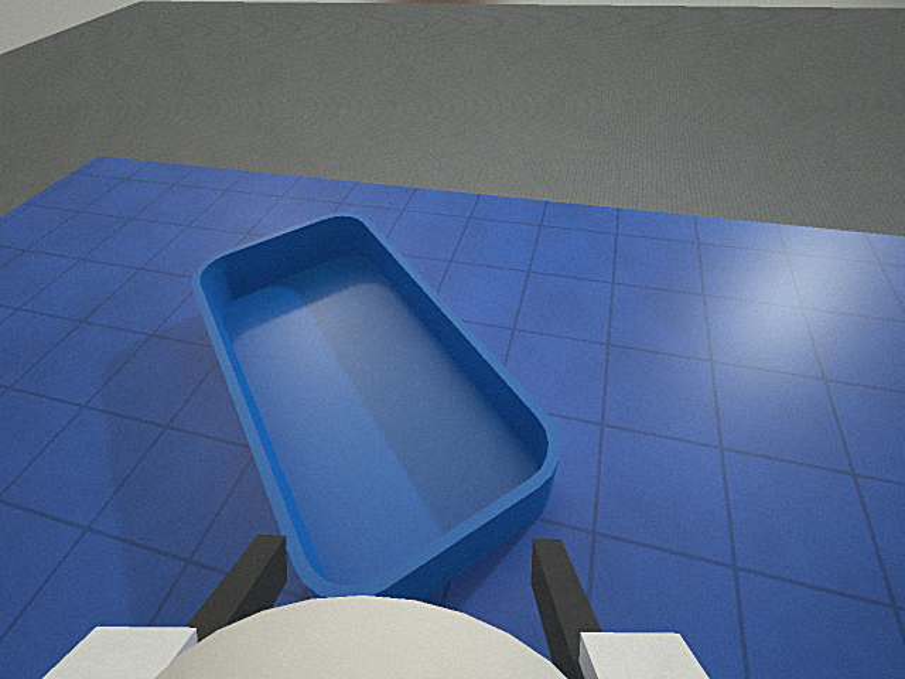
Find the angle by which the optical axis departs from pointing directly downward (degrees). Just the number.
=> 42
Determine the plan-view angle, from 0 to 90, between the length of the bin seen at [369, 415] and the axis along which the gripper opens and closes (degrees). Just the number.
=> 58
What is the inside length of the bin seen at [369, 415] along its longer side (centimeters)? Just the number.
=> 20.9
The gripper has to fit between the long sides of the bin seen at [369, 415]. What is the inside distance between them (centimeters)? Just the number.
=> 9.9
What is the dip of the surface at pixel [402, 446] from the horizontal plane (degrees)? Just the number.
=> 0
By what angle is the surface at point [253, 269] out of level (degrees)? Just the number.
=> 90
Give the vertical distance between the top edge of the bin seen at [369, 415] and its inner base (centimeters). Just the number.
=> 3.1
